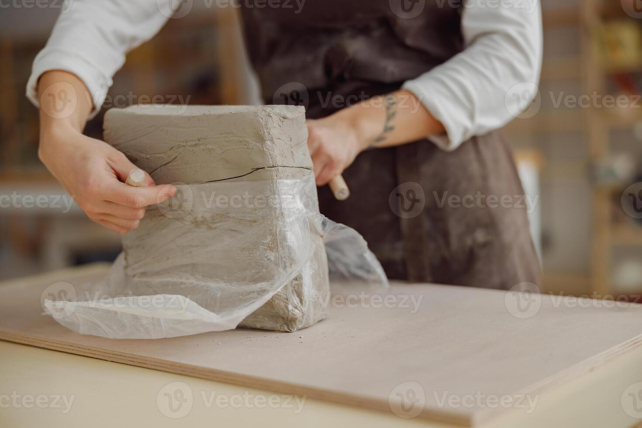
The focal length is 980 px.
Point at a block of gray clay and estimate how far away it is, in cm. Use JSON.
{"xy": [218, 226], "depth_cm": 109.3}
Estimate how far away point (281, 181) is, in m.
1.061
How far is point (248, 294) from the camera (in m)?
1.061
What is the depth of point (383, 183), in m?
1.366
